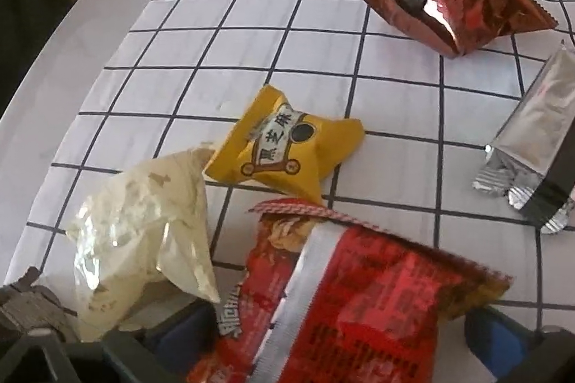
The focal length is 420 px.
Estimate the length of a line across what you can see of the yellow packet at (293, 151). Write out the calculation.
True size ≈ 4.9 cm
Endpoints: (232, 128), (333, 167)
Size in the image = √((333 - 232)² + (167 - 128)²) = 108 px
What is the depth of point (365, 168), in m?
0.19
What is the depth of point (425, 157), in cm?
19.4
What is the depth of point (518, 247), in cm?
17.2
